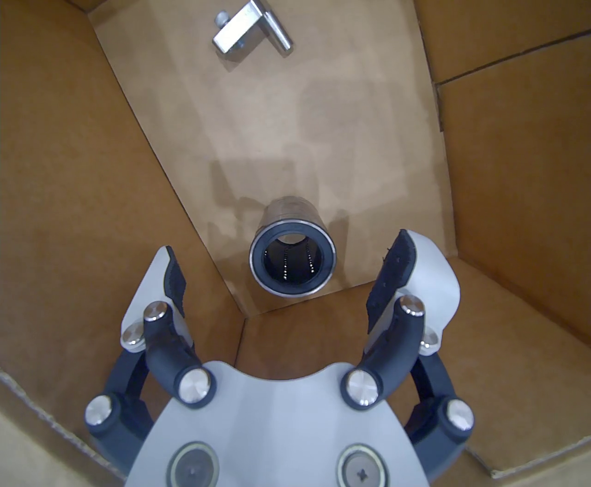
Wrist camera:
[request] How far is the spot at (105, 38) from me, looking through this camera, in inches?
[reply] 5.5in.
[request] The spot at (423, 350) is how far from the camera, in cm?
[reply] 7.5cm.
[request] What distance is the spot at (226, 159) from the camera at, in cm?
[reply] 17.0cm.
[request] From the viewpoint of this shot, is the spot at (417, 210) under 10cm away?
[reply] No.
